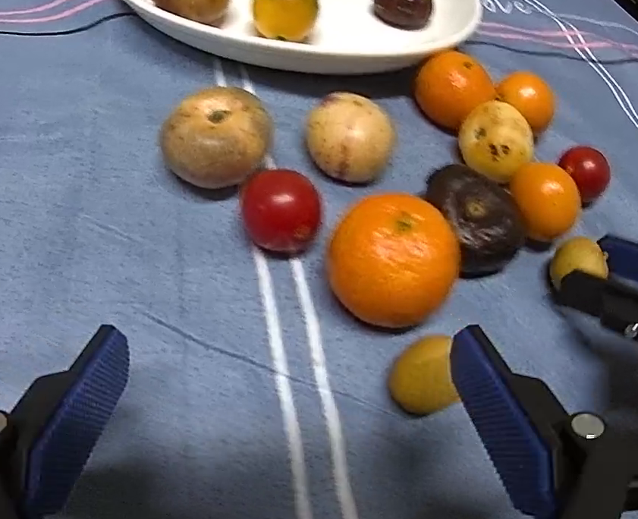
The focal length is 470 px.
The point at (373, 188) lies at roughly 201 millimetres from the camera.
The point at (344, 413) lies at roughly 146 millimetres from the camera.
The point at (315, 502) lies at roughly 128 millimetres from the camera.
